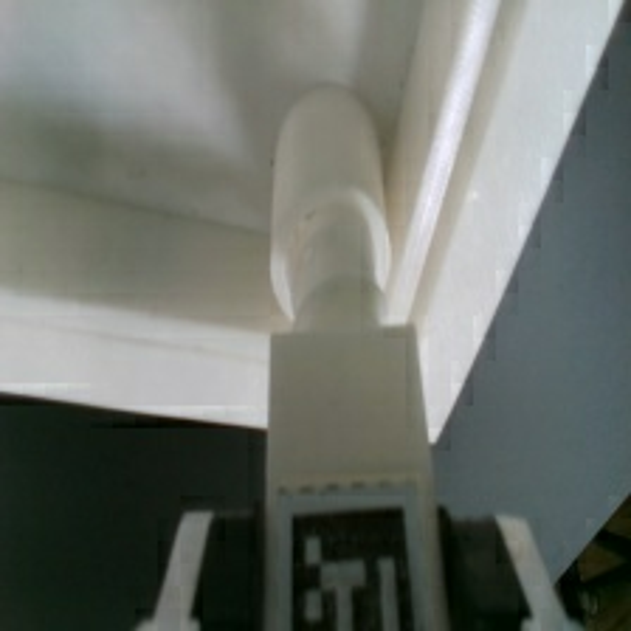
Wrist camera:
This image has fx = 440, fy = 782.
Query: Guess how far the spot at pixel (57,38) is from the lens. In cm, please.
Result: roughly 11.7 cm
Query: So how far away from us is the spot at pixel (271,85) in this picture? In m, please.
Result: roughly 0.126 m
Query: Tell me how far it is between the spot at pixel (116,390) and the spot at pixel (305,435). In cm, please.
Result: roughly 8.3 cm
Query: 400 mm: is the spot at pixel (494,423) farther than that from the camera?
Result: no
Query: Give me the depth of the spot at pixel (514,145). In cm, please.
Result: roughly 10.7 cm
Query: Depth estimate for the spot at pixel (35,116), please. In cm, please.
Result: roughly 12.5 cm
